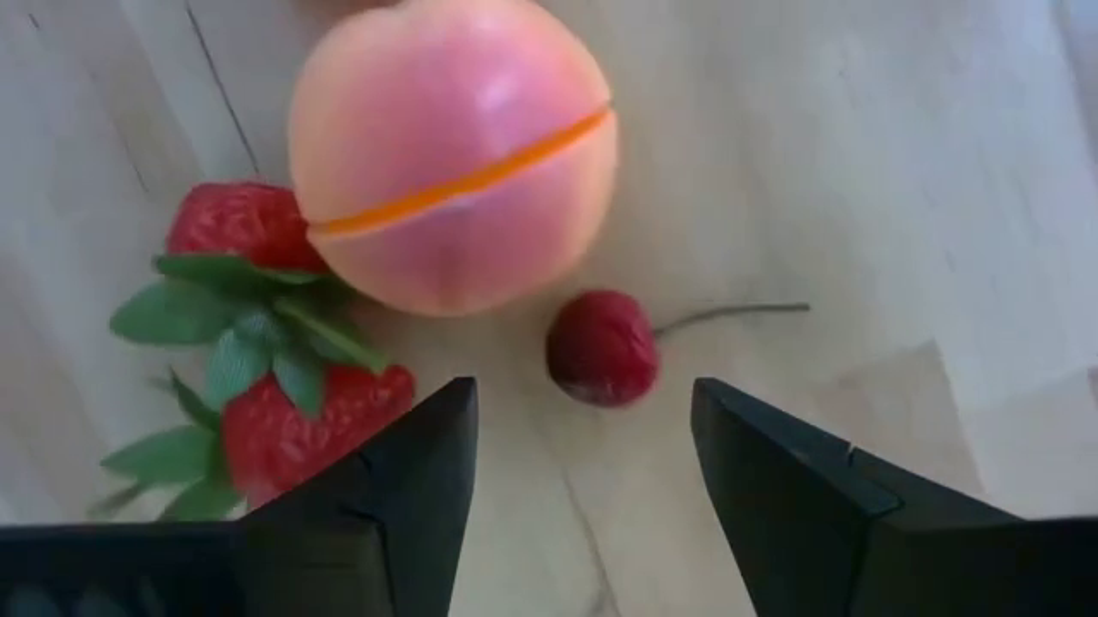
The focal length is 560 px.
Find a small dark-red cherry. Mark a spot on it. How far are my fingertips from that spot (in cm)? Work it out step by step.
Where the fingertips would meet: at (599, 401), depth ≈ 10.9 cm
Small dark-red cherry: at (604, 348), depth ≈ 10.7 cm
Forward = object depth - fingertip depth = 10.7 - 10.9 = -0.2 cm
Right of the fingertips ≈ 0.1 cm
Down from the fingertips ≈ -1.0 cm
Total distance = √(forward² + right² + down²) = √((-0.2)² + 0.1² + (-1.0)²) = 1.0 cm
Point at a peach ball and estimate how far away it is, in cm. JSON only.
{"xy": [450, 153], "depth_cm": 7.3}
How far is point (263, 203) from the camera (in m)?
0.09
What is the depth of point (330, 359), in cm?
10.2
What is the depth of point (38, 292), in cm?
11.9
